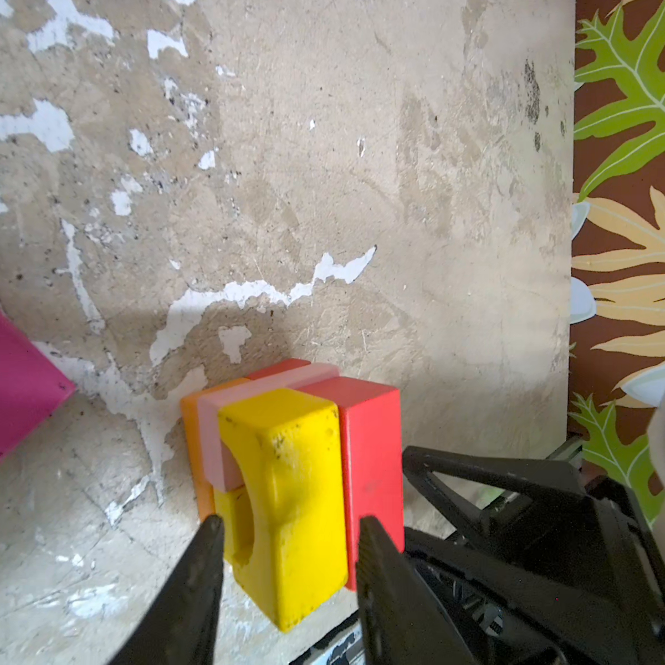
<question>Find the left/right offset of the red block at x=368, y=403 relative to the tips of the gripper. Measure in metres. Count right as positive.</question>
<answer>0.03</answer>
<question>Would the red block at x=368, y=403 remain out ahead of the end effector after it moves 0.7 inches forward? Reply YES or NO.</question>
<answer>YES</answer>
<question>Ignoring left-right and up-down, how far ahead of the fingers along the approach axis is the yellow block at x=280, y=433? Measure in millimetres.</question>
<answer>18</answer>
